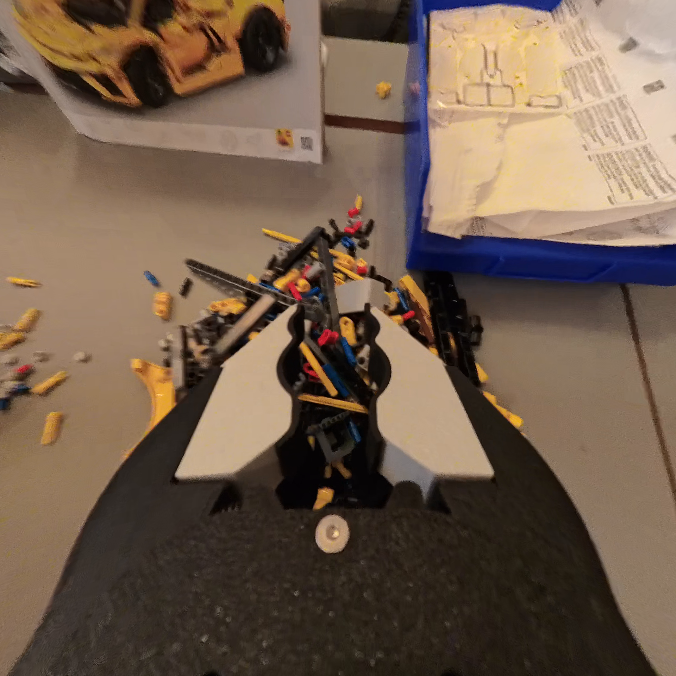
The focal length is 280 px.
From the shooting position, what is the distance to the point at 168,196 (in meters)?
0.28

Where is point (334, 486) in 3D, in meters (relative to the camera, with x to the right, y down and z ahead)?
(-0.002, 0.093, 0.178)

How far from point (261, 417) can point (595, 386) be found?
0.841 feet

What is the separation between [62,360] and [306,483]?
21.3cm

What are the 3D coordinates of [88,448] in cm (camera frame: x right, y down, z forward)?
(-17.4, 7.7, 19.8)

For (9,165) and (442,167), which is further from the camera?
(9,165)

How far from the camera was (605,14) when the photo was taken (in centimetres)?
24.1

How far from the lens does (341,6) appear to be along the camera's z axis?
5.058ft

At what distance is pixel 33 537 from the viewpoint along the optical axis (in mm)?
179

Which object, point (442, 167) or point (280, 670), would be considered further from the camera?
point (442, 167)

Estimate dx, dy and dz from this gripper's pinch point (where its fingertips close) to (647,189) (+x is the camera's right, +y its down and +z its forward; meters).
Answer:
(0.200, -0.080, 0.030)

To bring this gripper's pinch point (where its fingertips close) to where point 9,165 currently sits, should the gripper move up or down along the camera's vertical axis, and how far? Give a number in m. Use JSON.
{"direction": "up", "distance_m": 0.165}

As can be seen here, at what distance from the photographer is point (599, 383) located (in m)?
0.21

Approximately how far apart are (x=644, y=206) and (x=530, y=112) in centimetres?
12.4

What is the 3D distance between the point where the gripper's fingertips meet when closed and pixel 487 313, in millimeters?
151

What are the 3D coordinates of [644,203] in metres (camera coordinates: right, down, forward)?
(0.192, -0.084, 0.178)

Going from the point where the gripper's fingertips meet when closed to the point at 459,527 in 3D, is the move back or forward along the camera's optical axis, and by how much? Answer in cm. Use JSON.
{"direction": "back", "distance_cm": 10.2}

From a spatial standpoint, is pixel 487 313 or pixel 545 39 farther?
pixel 545 39

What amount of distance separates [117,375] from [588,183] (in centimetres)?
36.8

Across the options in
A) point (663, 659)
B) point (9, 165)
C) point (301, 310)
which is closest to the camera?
point (301, 310)

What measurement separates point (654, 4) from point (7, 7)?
49.0 centimetres

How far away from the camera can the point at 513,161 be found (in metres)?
0.22

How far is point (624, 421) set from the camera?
0.671 feet

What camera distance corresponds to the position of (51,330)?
0.23 m

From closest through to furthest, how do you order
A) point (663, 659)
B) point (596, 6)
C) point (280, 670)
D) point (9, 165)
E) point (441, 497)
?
1. point (280, 670)
2. point (441, 497)
3. point (663, 659)
4. point (596, 6)
5. point (9, 165)

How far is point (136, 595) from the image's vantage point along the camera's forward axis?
1.68 inches

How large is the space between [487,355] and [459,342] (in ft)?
0.12
